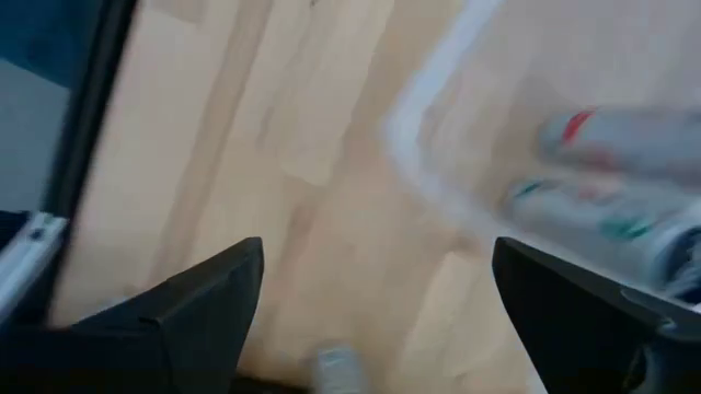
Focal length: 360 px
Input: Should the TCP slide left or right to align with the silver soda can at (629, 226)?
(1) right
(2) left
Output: (1)
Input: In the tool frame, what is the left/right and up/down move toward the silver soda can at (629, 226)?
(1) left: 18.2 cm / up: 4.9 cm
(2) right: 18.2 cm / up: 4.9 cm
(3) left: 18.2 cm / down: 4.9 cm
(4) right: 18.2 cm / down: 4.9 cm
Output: (4)
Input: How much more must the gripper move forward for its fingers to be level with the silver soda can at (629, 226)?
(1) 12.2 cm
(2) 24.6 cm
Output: (1)
